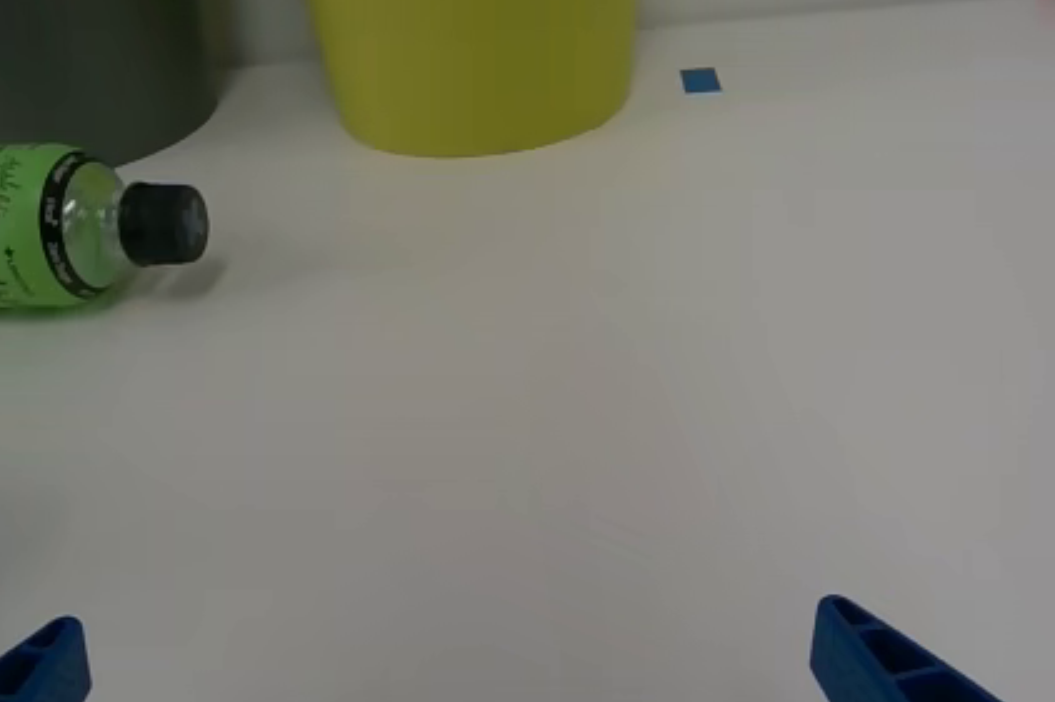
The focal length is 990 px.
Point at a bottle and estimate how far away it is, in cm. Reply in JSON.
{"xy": [8, 226], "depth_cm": 35.2}
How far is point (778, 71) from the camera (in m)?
0.525
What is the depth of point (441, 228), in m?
0.415
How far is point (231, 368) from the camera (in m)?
0.343
